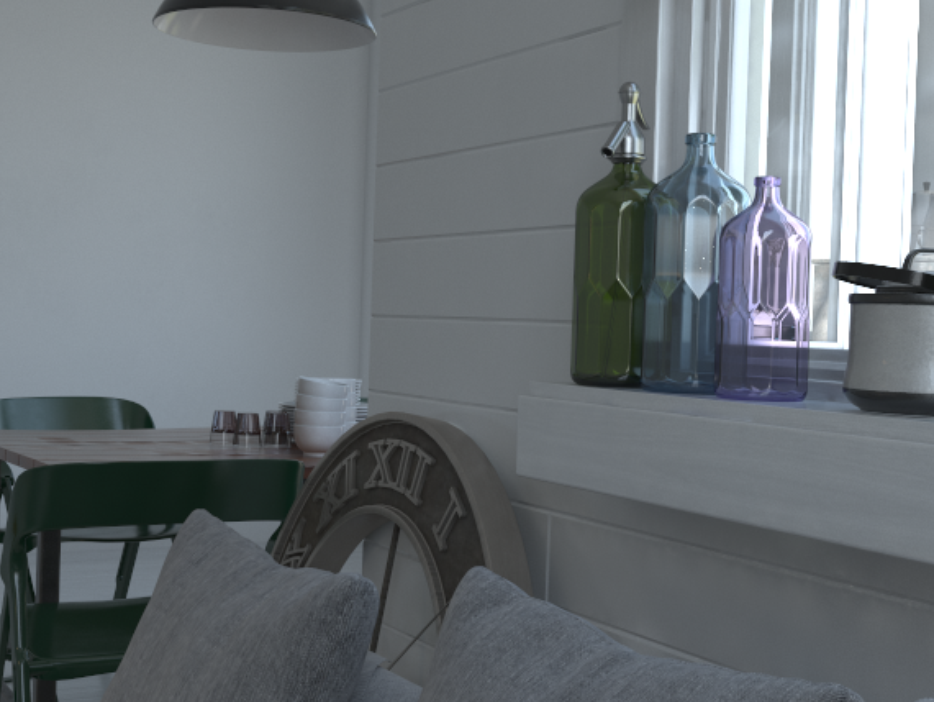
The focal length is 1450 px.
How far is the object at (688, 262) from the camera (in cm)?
187.2
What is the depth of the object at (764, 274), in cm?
174.6
